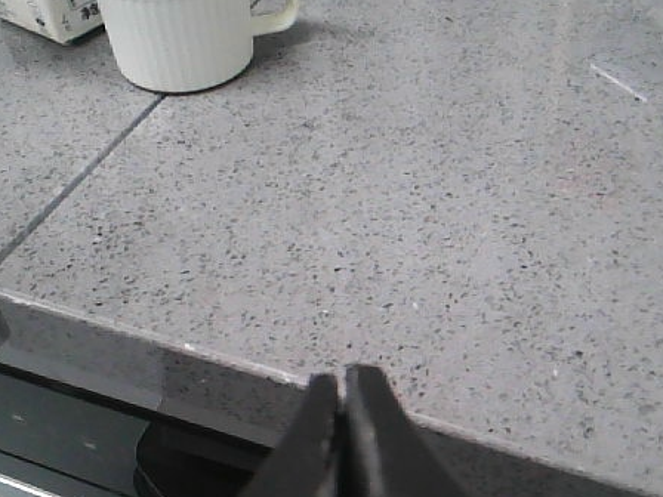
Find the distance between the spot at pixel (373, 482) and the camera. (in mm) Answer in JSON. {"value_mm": 82}
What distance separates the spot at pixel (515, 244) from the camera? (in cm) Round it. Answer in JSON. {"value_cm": 30}
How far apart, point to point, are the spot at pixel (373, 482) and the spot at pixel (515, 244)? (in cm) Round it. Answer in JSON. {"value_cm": 23}
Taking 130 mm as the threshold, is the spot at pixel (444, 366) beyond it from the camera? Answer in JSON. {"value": true}
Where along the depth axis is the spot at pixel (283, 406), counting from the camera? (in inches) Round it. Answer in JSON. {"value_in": 11}
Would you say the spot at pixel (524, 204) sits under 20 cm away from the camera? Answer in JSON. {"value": false}
